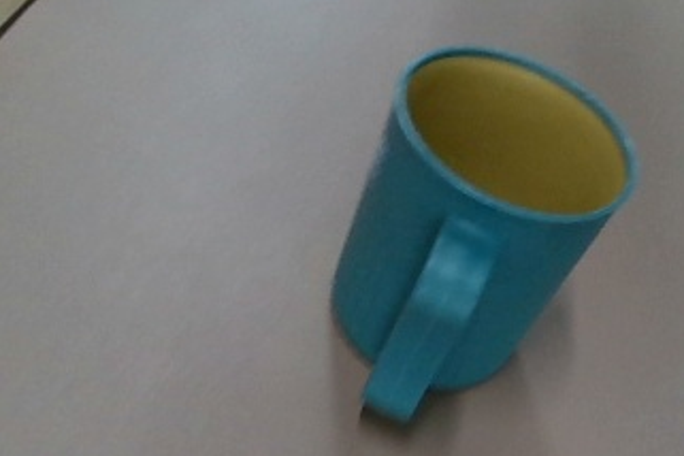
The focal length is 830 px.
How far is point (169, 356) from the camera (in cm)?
28.0
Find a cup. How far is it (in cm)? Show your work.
Location: (503, 167)
Opposite edges: (358, 349), (560, 74)
Apparent size = sqrt((560 - 358)**2 + (349 - 74)**2) = 341 px
Actual size ~ 11.9 cm
Distance = focal length * actual size / apparent size = 830 * 11.9 / 341 = 29.0 cm
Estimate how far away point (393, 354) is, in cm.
25.4
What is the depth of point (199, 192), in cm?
33.2
